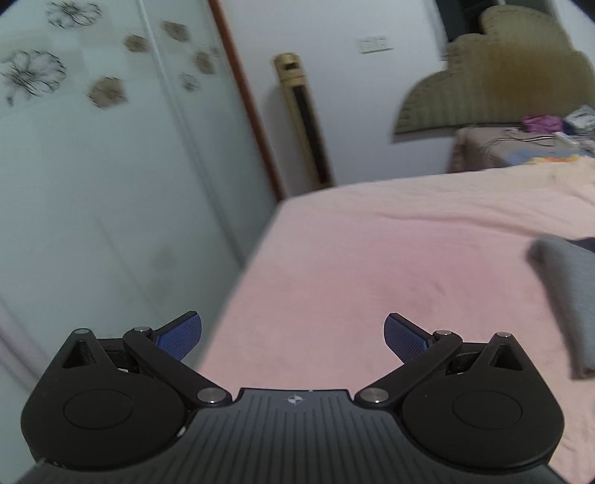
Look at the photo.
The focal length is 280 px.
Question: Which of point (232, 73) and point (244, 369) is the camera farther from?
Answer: point (232, 73)

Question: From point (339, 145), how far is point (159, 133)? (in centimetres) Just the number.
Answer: 106

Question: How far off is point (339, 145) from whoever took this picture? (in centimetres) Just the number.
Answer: 149

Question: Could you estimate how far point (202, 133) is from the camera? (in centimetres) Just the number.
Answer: 95

